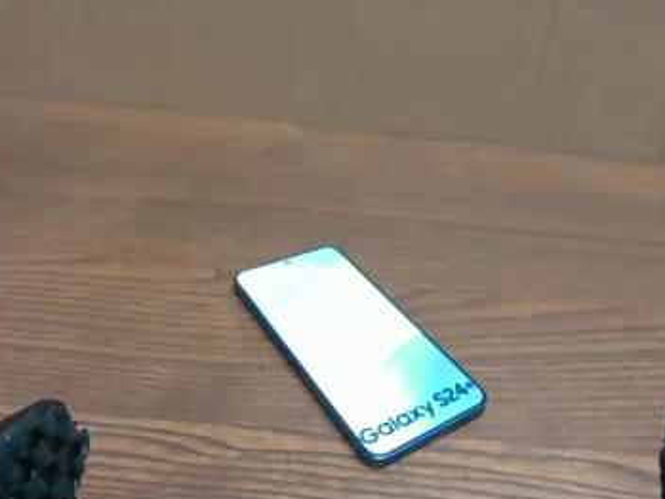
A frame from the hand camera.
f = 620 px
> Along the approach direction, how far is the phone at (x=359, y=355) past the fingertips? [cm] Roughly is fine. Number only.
20
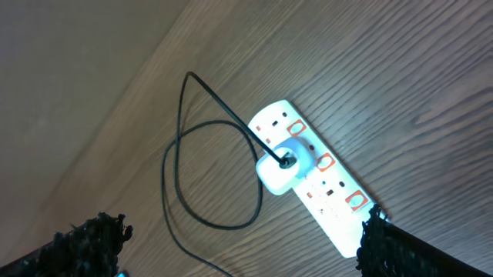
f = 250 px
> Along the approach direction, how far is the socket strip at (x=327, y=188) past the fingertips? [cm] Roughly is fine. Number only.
17
